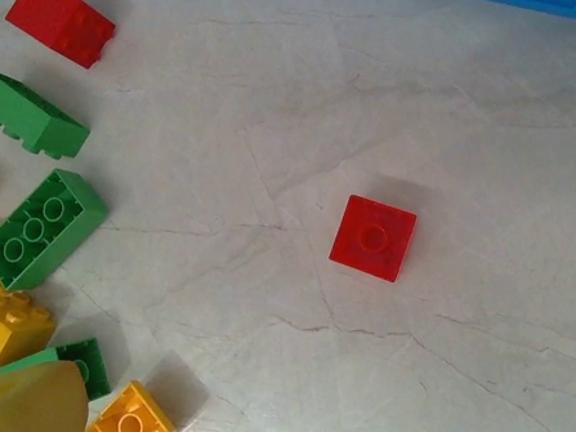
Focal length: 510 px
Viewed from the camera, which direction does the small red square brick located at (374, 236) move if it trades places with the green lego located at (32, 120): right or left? left
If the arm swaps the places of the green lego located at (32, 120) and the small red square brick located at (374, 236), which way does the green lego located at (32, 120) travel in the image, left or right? right
